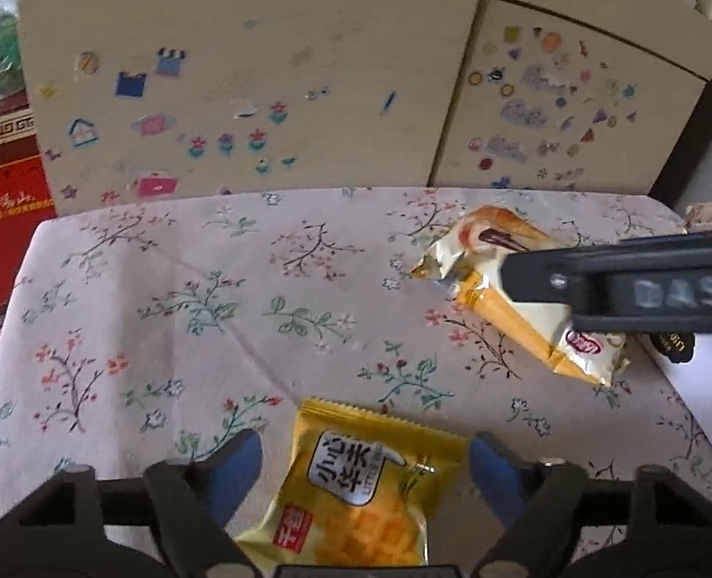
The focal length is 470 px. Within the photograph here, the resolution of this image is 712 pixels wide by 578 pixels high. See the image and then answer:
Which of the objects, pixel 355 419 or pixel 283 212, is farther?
pixel 283 212

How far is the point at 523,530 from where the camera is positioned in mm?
68

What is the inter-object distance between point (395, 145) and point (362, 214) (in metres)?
0.05

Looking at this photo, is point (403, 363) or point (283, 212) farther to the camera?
point (283, 212)

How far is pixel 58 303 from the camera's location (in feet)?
0.70

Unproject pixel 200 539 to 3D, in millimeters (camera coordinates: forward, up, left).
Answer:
(66, -41, 26)

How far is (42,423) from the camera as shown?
0.531 ft

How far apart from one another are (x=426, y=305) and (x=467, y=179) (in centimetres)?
14.4

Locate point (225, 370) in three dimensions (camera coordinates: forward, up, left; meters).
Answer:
(0.199, -0.036, 0.058)

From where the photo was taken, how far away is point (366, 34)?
0.24 metres

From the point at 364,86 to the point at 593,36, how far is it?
17.7cm

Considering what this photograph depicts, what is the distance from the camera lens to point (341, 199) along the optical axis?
0.31 metres

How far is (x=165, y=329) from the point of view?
211 millimetres

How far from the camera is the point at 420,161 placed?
0.32 metres

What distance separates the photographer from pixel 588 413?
20.5 centimetres

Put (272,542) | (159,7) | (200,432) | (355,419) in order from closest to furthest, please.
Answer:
1. (272,542)
2. (355,419)
3. (200,432)
4. (159,7)

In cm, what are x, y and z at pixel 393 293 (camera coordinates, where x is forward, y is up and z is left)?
(25.1, -0.2, -2.0)

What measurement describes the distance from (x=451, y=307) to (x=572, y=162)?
211 millimetres

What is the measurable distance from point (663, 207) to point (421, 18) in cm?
33.2

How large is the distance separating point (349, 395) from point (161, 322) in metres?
0.10

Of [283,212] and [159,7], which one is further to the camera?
[283,212]

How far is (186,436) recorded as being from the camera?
6.75 inches

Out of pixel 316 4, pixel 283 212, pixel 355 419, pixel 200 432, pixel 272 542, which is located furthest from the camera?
pixel 283 212
